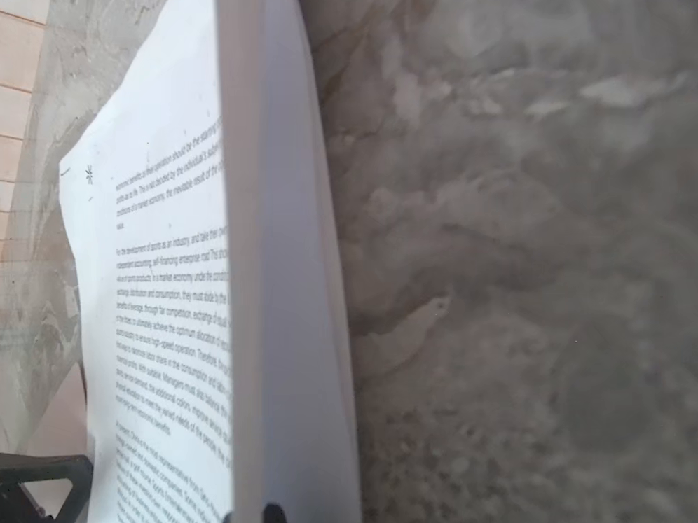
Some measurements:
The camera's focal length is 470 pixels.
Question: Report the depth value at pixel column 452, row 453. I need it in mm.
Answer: roughly 80 mm

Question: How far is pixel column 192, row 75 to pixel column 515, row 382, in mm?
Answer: roughly 126 mm

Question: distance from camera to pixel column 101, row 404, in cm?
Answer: roughly 21.1 cm

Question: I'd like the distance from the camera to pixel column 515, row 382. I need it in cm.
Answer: roughly 7.4 cm

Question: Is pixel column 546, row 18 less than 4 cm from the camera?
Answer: no

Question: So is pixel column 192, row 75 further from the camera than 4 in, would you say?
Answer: yes

